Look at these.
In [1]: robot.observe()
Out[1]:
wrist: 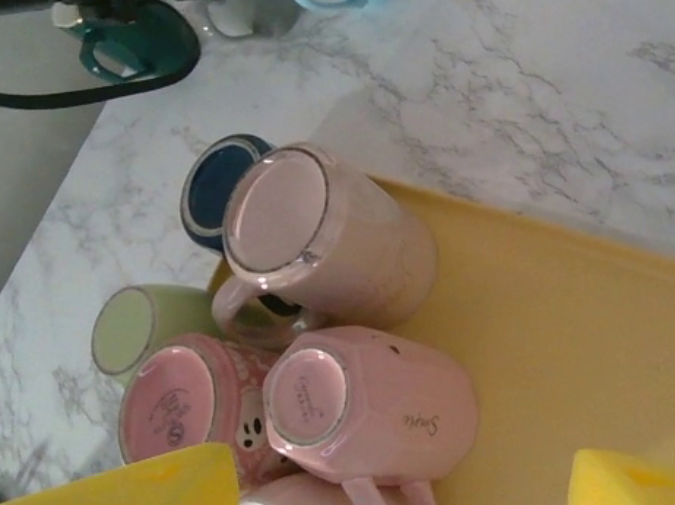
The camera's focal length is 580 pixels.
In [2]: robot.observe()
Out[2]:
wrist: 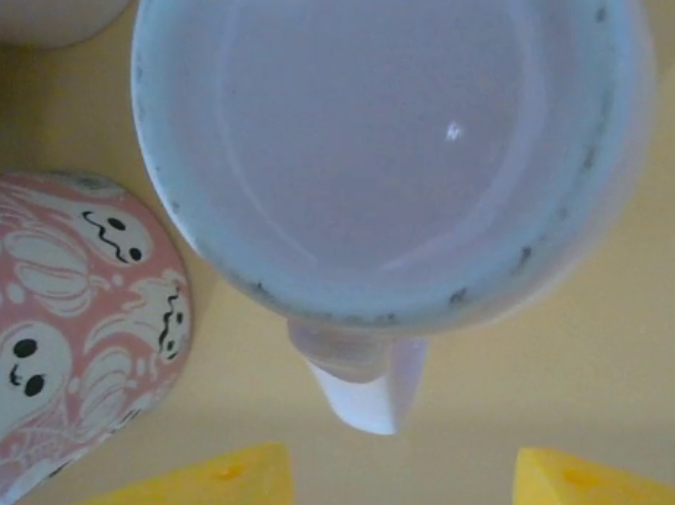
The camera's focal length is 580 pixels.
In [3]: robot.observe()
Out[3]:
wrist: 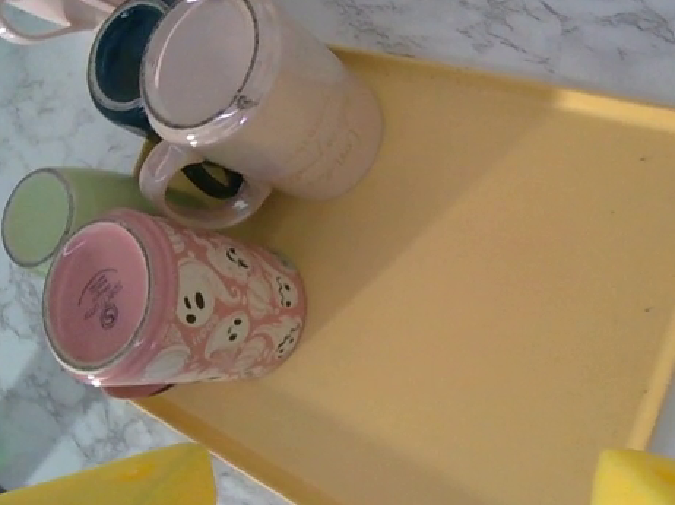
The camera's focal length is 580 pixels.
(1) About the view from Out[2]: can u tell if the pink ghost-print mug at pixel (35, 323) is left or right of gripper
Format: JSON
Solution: {"value": "left"}
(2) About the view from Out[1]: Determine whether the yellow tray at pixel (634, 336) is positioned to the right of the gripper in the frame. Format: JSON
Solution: {"value": true}
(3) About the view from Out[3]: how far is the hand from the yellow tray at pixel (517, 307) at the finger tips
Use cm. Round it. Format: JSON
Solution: {"value_cm": 22}
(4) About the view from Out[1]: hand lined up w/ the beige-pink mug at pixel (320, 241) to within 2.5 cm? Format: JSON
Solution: {"value": false}
